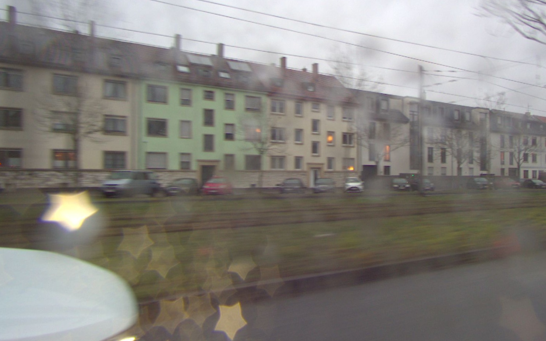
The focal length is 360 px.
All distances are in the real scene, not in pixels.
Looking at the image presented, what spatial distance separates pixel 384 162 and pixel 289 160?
1500 cm

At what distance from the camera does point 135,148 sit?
115 ft

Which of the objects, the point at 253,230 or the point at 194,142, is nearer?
the point at 253,230

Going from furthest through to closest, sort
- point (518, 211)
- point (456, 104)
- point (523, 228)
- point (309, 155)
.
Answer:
1. point (456, 104)
2. point (309, 155)
3. point (518, 211)
4. point (523, 228)

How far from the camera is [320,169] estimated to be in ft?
144

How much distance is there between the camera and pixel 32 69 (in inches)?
1246

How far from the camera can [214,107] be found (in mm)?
38153

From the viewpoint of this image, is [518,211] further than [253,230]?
Yes

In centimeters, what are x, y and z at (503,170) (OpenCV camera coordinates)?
(4046, -4, 6062)

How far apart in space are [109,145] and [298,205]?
25371mm

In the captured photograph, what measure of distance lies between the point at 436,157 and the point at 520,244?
166 ft

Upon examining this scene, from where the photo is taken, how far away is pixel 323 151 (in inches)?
1737

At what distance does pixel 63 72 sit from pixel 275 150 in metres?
21.1

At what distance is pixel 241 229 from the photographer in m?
8.34

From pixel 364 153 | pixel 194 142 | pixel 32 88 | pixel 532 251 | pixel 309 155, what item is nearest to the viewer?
pixel 532 251

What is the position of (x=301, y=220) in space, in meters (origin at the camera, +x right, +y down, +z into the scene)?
(0.76, 1.29, 9.76)

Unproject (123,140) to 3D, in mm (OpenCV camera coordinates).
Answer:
(-13678, -2708, 34585)

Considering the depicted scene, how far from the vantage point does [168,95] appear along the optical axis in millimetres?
36268

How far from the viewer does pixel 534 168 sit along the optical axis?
6500 centimetres

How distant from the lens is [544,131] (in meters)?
66.1

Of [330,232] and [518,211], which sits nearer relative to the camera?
[330,232]

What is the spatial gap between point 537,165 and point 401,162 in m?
35.8

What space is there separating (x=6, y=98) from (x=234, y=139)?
19.3 meters
